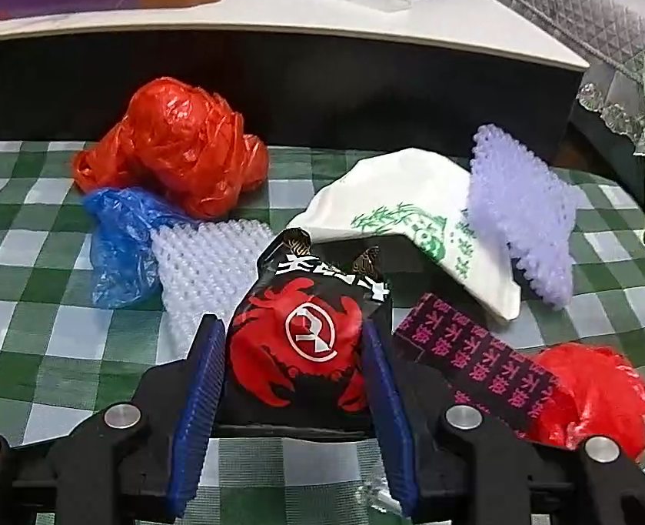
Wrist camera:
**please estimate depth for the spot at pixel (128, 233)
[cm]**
Roughly 23.1 centimeters.

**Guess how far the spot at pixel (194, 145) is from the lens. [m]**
Roughly 0.246 meters.

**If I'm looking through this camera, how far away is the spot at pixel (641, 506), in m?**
Roughly 0.056 meters.

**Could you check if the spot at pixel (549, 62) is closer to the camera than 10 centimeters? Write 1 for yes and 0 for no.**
0

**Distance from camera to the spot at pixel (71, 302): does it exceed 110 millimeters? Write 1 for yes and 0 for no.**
1

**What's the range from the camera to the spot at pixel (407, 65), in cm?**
Roughly 30.7 centimeters.

